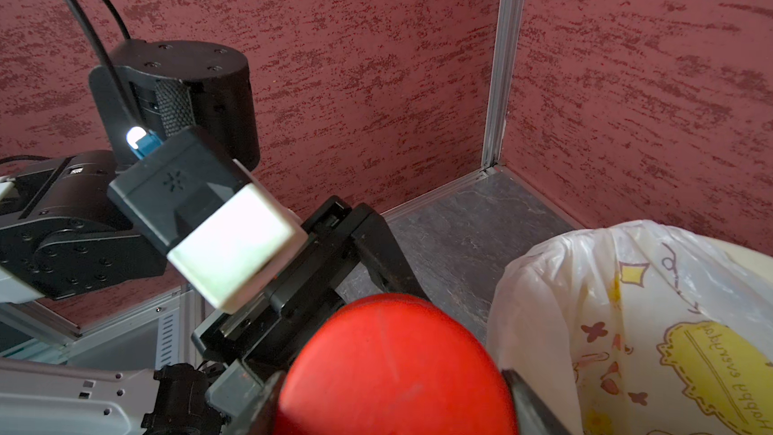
What is the distance that the fingertips are from the red cap? In centimeters, please.
Answer: About 2.0 centimeters from the red cap.
If the end effector should aim straight at the white bag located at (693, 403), what in-plane move is needed? In centimeters, please.
Answer: Shift it 26.7 centimeters to the right and 16.6 centimeters down.
Give the depth of the white bag relative to the camera. In centimeters, please.
Answer: Roughly 26.7 centimeters.
